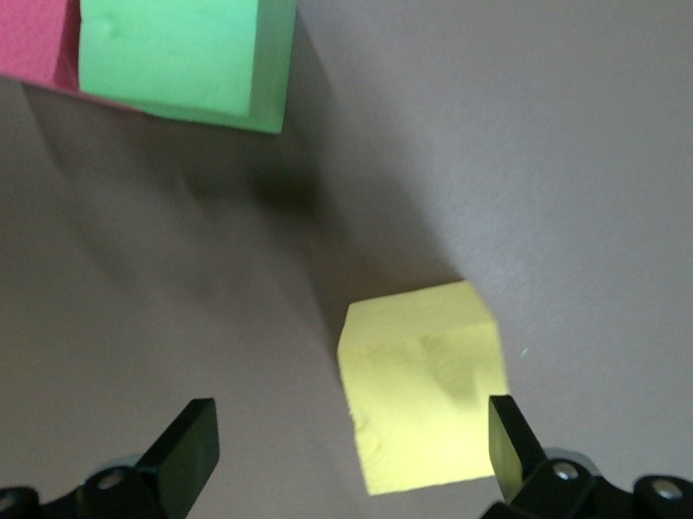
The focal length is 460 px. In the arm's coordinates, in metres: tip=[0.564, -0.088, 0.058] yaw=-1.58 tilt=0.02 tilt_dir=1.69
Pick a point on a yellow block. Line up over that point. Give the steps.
Yellow block: at (418, 382)
Where the gripper would land: (354, 402)
Offset right in the picture ≈ 0.023 m
Offset up in the picture ≈ 0.009 m
Picture right, in the arm's axes = (cos(yaw), sin(yaw)) = (cos(-1.58), sin(-1.58)) = (-0.009, -1.000)
Picture up, in the arm's axes = (-sin(yaw), cos(yaw)) = (1.000, -0.009)
Move = offset right × picture right + offset up × picture up = 0.023 × (-0.009, -1.000) + 0.009 × (1.000, -0.009) = (0.009, -0.023) m
Goal = tip + move = (0.564, -0.088) + (0.009, -0.023) = (0.573, -0.111) m
Distance to move = √(0.009² + (-0.023)²) = 0.025 m
Lined up before moving (within 0.02 m)? 0.025 ≥ 0.02, so no
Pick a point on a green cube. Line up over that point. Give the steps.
Green cube: at (179, 30)
Where the gripper would land: (354, 402)
Offset right in the picture ≈ -0.054 m
Offset up in the picture ≈ 0.128 m
Picture right, in the arm's axes = (cos(yaw), sin(yaw)) = (cos(-1.58), sin(-1.58)) = (-0.009, -1.000)
Picture up, in the arm's axes = (-sin(yaw), cos(yaw)) = (1.000, -0.009)
Move = offset right × picture right + offset up × picture up = -0.054 × (-0.009, -1.000) + 0.128 × (1.000, -0.009) = (0.128, 0.053) m
Goal = tip + move = (0.564, -0.088) + (0.128, 0.053) = (0.692, -0.035) m
Distance to move = √(0.128² + 0.053²) = 0.139 m
Lined up before moving (within 0.02 m)? 0.139 ≥ 0.02, so no
